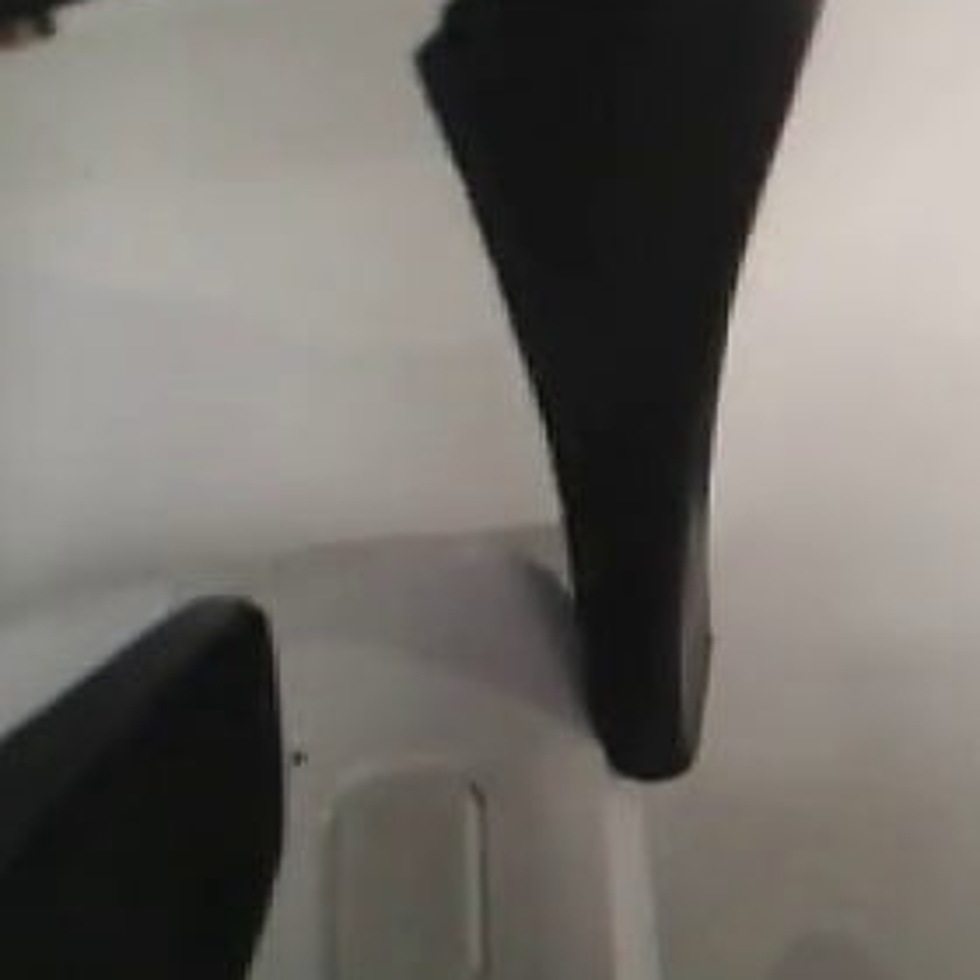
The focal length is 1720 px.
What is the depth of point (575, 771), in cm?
14.3
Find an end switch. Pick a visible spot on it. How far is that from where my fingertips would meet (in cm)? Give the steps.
Where the fingertips would meet: pixel (690, 815), depth ≈ 12.0 cm
End switch: pixel (411, 894), depth ≈ 13.7 cm
Forward = object depth − fingertip depth = 13.7 − 12.0 = 1.7 cm
Right of the fingertips ≈ -2.2 cm
Down from the fingertips ≈ 1.1 cm
Distance = √(forward² + right² + down²) = √(1.7² + (-2.2)² + 1.1²) = 3.0 cm
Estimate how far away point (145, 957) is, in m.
0.10
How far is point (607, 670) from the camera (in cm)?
13.7
